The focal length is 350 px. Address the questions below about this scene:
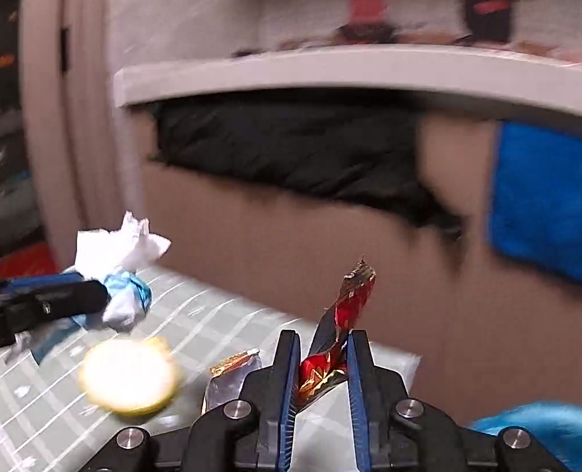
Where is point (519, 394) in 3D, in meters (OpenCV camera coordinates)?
(0.354, 0.248, 0.428)

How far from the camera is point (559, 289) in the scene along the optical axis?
0.352 meters

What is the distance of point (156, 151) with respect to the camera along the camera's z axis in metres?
0.888

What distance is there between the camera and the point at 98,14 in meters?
0.743

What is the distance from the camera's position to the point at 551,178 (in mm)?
316

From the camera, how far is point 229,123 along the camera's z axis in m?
0.643

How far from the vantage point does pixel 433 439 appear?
59 millimetres

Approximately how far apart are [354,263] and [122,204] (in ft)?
2.531

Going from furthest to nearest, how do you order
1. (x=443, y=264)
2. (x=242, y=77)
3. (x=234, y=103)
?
(x=234, y=103) > (x=242, y=77) > (x=443, y=264)

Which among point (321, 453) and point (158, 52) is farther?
point (158, 52)

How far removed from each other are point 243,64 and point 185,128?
0.810 feet

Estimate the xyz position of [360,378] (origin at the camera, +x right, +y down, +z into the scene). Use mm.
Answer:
(17, 37, 84)

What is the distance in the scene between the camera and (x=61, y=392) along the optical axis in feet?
1.053

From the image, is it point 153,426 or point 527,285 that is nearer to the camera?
point 153,426

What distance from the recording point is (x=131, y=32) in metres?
0.845

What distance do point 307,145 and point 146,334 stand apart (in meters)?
0.363

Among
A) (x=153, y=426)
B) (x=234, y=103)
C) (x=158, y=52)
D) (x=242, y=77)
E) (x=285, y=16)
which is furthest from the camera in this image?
(x=285, y=16)

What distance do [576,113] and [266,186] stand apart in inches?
20.31

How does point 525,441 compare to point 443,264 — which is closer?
point 525,441

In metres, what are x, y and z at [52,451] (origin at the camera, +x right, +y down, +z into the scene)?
(-0.249, 0.211, 0.246)

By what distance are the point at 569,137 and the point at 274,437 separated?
41.3 cm

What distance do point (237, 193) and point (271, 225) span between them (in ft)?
0.345

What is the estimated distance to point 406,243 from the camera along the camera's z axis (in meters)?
0.494
